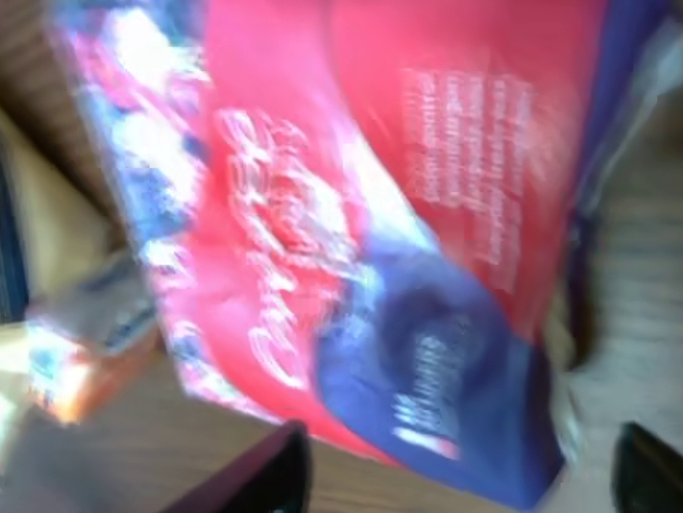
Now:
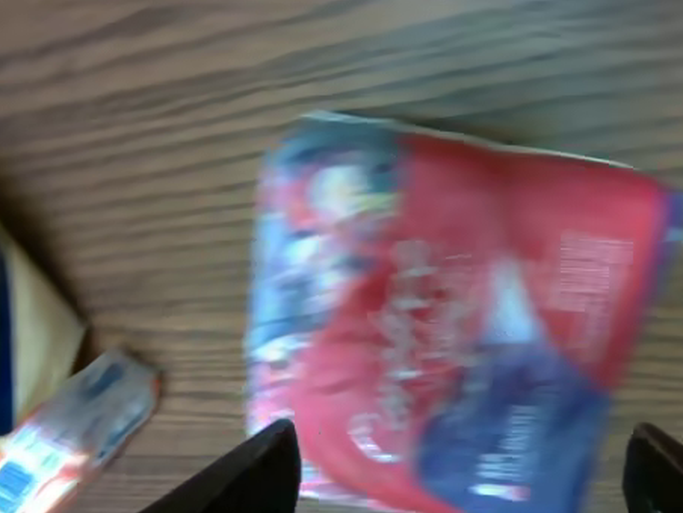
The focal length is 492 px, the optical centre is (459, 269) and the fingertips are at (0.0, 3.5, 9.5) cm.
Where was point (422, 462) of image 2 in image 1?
[323, 388]
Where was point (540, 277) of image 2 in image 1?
[399, 149]
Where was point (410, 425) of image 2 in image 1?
[298, 345]
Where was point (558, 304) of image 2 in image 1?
[431, 192]
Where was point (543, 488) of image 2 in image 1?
[480, 451]
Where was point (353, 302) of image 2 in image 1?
[200, 197]
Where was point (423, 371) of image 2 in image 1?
[295, 281]
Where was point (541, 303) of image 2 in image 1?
[407, 190]
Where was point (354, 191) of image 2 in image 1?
[150, 44]
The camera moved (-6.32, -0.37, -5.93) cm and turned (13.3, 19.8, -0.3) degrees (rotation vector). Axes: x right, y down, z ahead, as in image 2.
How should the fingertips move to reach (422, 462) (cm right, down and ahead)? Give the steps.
Match in image 1: (323, 388)
Lens distortion: small
Without the rotation = (323, 388) rotated by (-13.3, -19.8, 0.3) degrees = (82, 556)
Shift in x = 82 − 422 = -340 px
Pixels from centre = 82 − 459 = -377 px
Depth = (focal length × move right − pixels from centre × move ahead) / shift = (492 × (-6.32) − (-377) × (-5.93)) / (-340) = (-3109.44 − 2235.61) / (-340) = -5345.05 / (-340) = 15.7 cm
Right of the camera = (x − centre x) × depth / focal length = (422 − 459) × 15.7 / 492 = -1.2 cm
Down from the camera = (y − centre y) × depth / focal length = (462 − 269) × 15.7 / 492 = 6.2 cm
Offset = (right, down, depth) − fingertips = (-1.2, 6.2, 15.7) − (0.0, 3.5, 9.5) = (-1.2, 2.7, 6.2) cm
Between the fingers? no
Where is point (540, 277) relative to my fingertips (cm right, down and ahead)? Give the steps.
Match in image 1: (399, 149)
Lens distortion: small
Without the rotation = (399, 149) rotated by (-13.3, -19.8, 0.3) degrees = (216, 259)
Shift in x = 216 − 540 = -324 px
Pixels from centre = 216 − 459 = -243 px
Depth = (focal length × move right − pixels from centre × move ahead) / shift = (492 × (-6.32) − (-243) × (-5.93)) / (-324) = (-3109.44 − 1440.99) / (-324) = -4550.43 / (-324) = 14.0 cm
Right of the camera = (x − centre x) × depth / focal length = (540 − 459) × 14.0 / 492 = 2.3 cm
Down from the camera = (y − centre y) × depth / focal length = (277 − 269) × 14.0 / 492 = 0.2 cm
Offset = (right, down, depth) − fingertips = (2.3, 0.2, 14.0) − (0.0, 3.5, 9.5) = (2.3, -3.3, 4.5) cm
Between the fingers? no
